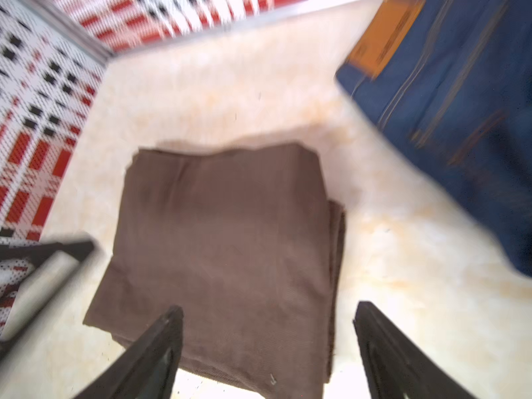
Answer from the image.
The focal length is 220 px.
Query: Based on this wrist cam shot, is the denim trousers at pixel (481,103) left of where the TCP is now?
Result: nope
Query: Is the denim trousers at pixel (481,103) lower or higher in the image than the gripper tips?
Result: higher
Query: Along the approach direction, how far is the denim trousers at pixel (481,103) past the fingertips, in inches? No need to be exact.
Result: 5 in
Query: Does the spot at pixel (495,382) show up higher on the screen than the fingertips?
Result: nope
